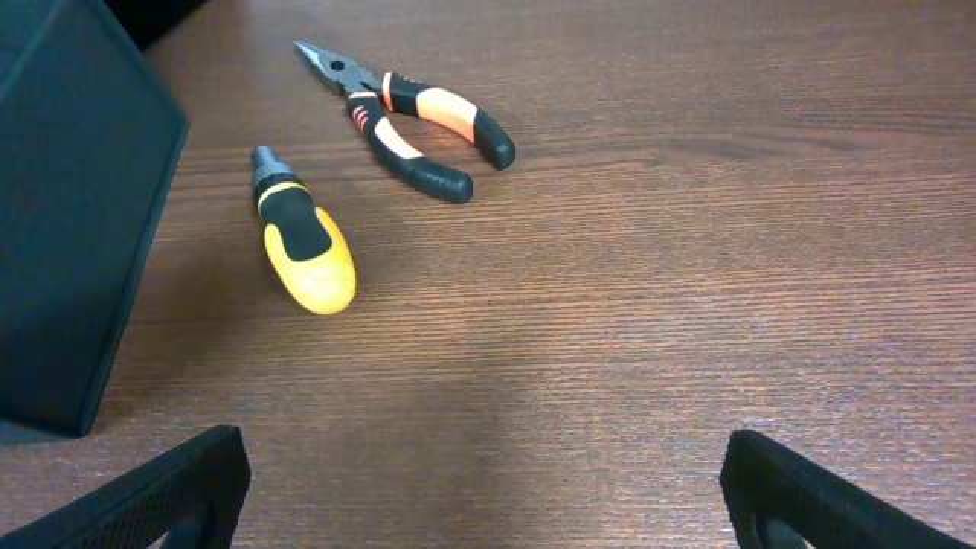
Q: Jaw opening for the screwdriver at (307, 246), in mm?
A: 28 mm
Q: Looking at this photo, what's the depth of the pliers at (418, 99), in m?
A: 0.260 m
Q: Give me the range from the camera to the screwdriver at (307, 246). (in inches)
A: 7.7 in
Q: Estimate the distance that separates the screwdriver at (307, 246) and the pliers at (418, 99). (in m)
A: 0.109 m
